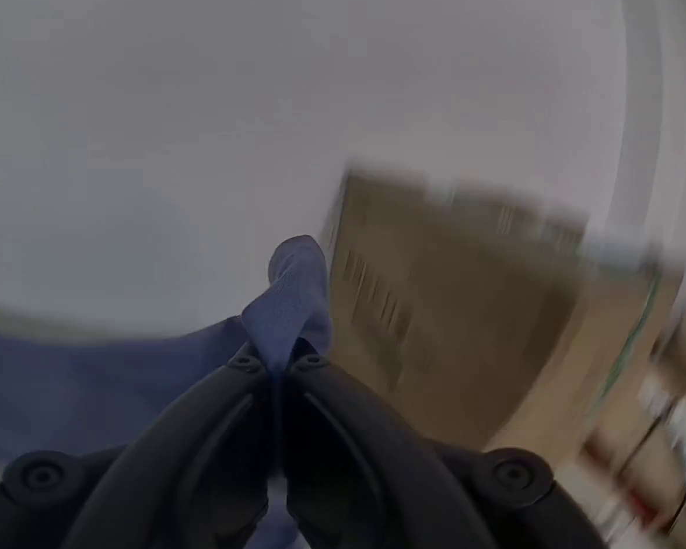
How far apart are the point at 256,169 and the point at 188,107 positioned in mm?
202

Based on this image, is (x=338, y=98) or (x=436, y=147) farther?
(x=436, y=147)

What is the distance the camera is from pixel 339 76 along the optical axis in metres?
0.64

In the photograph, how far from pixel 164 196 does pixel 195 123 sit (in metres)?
0.18

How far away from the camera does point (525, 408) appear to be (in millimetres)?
300

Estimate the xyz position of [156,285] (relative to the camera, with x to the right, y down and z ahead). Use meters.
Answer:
(-0.445, 0.042, 0.717)

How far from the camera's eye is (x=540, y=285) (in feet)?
0.96

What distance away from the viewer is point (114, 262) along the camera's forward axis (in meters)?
0.65

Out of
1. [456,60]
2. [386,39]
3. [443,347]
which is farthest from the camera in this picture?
[456,60]

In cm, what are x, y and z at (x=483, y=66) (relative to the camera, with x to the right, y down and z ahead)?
(41.5, -53.4, 74.2)

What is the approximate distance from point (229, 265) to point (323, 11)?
628mm

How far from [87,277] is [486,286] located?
82.6cm

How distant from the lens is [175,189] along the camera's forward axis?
62.9 cm

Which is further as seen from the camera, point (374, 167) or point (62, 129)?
point (374, 167)

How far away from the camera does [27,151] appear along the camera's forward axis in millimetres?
457

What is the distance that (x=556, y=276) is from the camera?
273mm

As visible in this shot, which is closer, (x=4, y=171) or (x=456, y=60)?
(x=4, y=171)

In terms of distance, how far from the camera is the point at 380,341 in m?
0.59

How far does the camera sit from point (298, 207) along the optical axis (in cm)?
74.7

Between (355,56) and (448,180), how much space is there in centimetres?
40.9

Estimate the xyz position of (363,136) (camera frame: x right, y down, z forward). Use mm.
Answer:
(56, -314, 721)

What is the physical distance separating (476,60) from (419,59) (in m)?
0.19

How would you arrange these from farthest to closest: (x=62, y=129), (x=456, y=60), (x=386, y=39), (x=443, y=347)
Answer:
1. (x=456, y=60)
2. (x=386, y=39)
3. (x=62, y=129)
4. (x=443, y=347)
